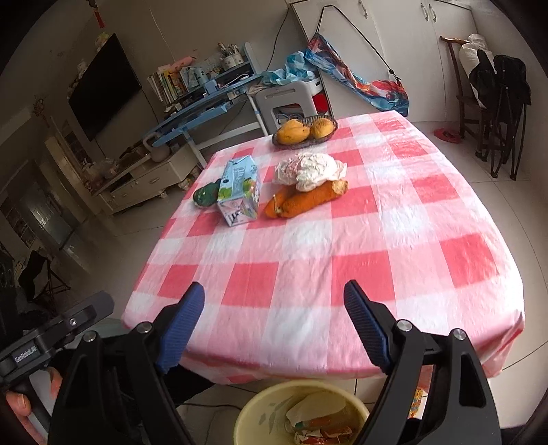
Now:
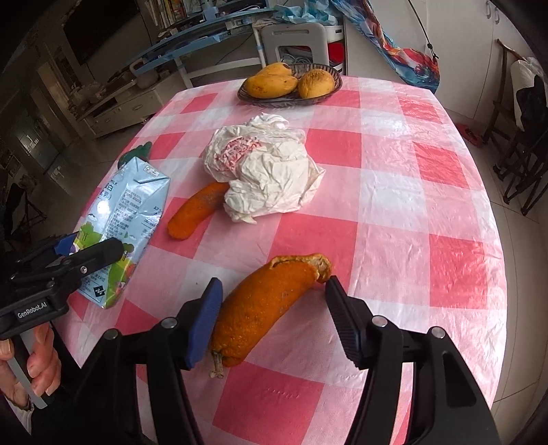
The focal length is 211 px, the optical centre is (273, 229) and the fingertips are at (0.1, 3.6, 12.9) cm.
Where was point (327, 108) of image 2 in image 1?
[333, 141]
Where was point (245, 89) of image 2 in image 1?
[277, 140]
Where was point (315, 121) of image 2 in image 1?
[329, 150]
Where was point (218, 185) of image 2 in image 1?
[285, 189]
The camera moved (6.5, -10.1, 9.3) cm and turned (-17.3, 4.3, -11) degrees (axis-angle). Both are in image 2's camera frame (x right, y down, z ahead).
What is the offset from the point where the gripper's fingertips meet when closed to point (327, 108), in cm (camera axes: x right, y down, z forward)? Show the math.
Same point in image 1: (333, 141)
Lens distortion: too large to triangulate
Depth by eye ≈ 21.6 cm
Right of the camera ≈ 6.4 cm
Down from the camera ≈ -14.5 cm
Offset = (right, down, depth) − fingertips = (6.4, -14.5, 21.6) − (0.1, 3.6, 12.9) = (6.3, -18.1, 8.7) cm
Between the fingers? no
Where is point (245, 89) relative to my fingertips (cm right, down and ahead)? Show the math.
Same point in image 1: (277, 140)
Lens distortion: too large to triangulate
Depth by eye ≈ 24.6 cm
Right of the camera ≈ -4.0 cm
Down from the camera ≈ -19.7 cm
Offset = (right, down, depth) − fingertips = (-4.0, -19.7, 24.6) − (0.1, 3.6, 12.9) = (-4.1, -23.3, 11.7) cm
Between the fingers? no
